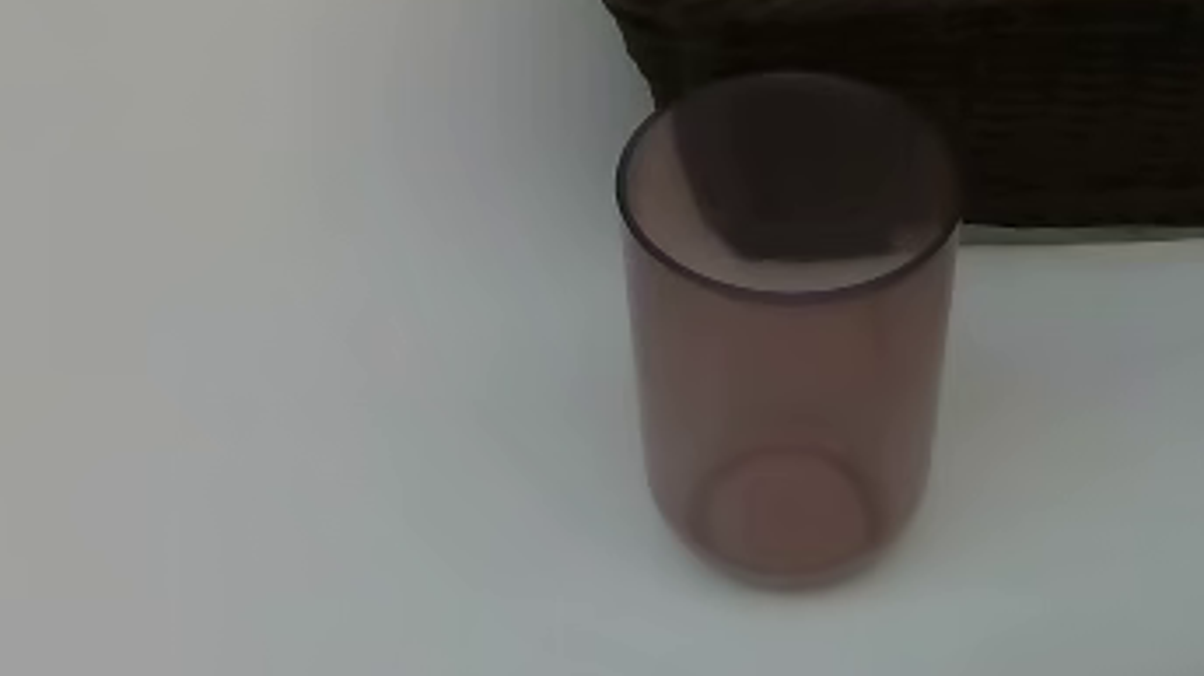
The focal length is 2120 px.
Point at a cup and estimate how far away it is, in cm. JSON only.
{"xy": [789, 323], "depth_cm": 40.2}
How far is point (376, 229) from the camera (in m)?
0.541
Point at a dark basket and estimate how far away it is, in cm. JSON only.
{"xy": [1170, 71], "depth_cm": 49.5}
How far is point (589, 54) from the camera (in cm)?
59.0
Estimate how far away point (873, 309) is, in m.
0.406
